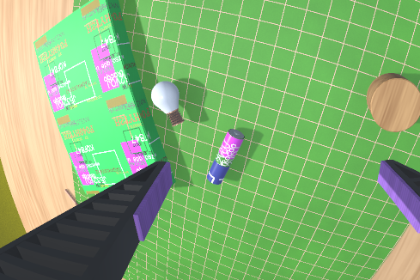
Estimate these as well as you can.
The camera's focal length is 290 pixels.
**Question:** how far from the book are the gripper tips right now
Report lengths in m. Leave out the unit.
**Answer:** 0.213

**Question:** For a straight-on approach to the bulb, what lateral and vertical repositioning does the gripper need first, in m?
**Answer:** left by 0.076, up by 0.000

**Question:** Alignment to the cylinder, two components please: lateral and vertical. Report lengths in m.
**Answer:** right by 0.084, up by 0.011

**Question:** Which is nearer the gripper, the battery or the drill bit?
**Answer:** battery

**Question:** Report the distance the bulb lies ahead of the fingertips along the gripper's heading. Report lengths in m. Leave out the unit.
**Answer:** 0.122

